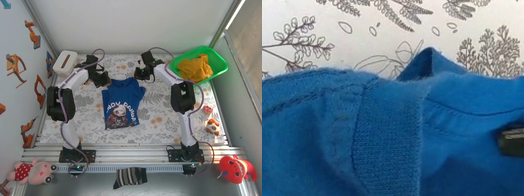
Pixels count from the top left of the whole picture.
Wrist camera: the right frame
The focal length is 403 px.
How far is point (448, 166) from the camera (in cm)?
18.2
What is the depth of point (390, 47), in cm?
18.5
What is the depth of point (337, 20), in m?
0.168
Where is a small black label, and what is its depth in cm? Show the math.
Location: (520, 139)
Opposite edges: (519, 120), (519, 157)
Size in pixels = 157 - 120 = 37 px
Actual size ≈ 1.6 cm
Depth = focal length · actual size / size in pixels = 403 · 1.6 / 37 = 17.4 cm
